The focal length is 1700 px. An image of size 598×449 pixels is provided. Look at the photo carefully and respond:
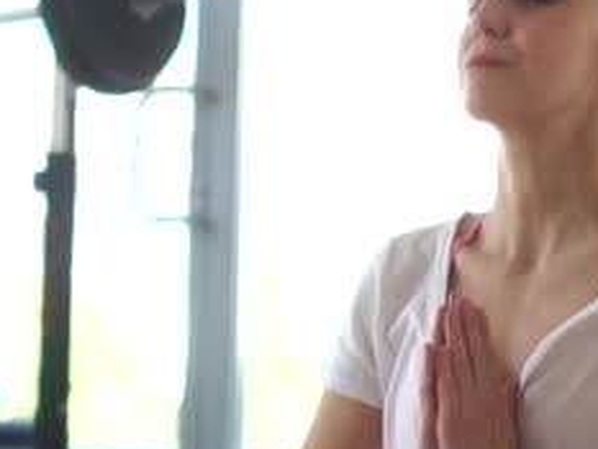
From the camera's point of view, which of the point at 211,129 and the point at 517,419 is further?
the point at 211,129

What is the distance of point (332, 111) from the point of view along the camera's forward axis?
4.46 metres

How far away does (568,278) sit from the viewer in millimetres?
1200

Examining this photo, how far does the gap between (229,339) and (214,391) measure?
0.14m

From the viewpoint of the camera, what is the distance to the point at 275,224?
452 cm

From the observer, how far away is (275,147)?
4.55m

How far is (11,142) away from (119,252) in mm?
658

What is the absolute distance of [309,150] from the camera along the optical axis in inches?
177

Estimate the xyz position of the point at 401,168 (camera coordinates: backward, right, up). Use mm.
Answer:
(-4274, 257, 142)

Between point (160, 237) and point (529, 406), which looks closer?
point (529, 406)

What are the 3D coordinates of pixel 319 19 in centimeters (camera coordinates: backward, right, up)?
(-452, 6, 54)

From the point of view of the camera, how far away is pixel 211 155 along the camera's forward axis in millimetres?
4609

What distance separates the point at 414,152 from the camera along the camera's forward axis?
4.25m

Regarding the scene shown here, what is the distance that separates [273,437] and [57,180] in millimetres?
1367

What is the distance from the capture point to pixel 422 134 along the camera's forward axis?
167 inches

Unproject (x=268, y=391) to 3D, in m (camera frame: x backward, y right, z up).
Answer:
(-4.47, -0.08, -0.44)

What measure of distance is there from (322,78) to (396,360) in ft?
10.7

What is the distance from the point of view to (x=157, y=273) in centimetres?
472

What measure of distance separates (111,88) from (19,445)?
1.45m

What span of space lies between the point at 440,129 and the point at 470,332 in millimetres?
3116

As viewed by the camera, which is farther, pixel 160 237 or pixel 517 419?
pixel 160 237
